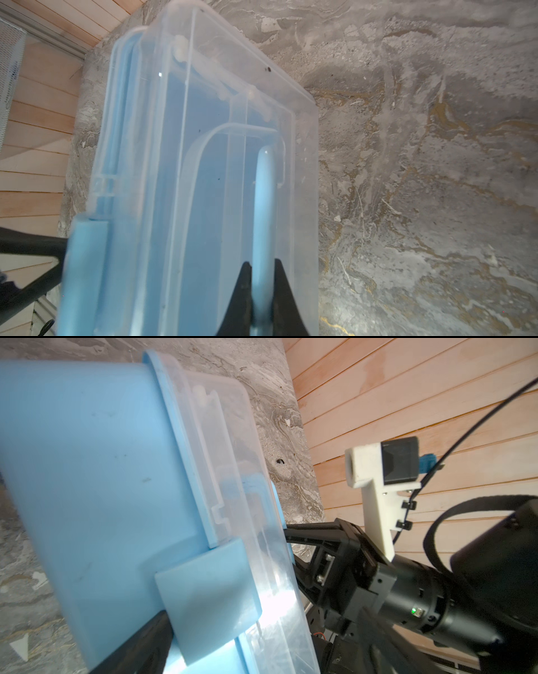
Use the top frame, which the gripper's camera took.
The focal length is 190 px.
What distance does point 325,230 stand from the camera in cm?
18.7

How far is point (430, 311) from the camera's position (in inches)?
5.63

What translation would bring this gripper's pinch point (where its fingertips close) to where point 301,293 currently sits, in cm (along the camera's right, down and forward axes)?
(4.7, 7.1, 9.4)

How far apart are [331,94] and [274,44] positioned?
0.11 m

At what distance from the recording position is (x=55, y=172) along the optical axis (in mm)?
614

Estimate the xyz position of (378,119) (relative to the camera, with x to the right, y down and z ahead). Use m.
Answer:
(0.116, -0.040, 0.177)

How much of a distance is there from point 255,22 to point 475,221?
0.31 m

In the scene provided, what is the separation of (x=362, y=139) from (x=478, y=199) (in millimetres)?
88

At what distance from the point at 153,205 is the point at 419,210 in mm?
195

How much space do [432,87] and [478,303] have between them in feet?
0.51

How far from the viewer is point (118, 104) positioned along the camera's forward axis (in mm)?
98

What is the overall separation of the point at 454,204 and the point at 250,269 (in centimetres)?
16.7

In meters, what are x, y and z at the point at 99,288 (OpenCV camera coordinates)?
(-0.073, 0.054, 0.088)

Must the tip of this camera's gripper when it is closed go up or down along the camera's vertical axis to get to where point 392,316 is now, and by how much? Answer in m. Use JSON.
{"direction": "down", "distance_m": 0.065}

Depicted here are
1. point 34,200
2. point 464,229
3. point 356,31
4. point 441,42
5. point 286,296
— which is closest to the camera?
point 286,296

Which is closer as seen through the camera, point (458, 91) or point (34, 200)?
point (458, 91)

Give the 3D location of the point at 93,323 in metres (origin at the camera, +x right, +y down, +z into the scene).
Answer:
(-0.075, 0.068, 0.086)

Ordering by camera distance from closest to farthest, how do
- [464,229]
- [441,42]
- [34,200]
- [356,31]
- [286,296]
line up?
[286,296], [464,229], [441,42], [356,31], [34,200]

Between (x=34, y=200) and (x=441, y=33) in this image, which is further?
(x=34, y=200)

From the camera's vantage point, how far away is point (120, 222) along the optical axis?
0.09 m

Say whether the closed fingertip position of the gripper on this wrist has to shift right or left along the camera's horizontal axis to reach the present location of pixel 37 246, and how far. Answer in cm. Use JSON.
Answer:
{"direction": "left", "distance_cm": 12.5}

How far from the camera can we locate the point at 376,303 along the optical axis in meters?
0.16

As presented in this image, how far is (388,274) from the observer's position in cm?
15.8

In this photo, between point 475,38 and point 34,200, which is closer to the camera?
point 475,38

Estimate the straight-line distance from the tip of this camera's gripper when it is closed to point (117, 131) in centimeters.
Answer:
9.8

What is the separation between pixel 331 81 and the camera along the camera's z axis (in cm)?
20.4

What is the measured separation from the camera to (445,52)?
6.26 inches
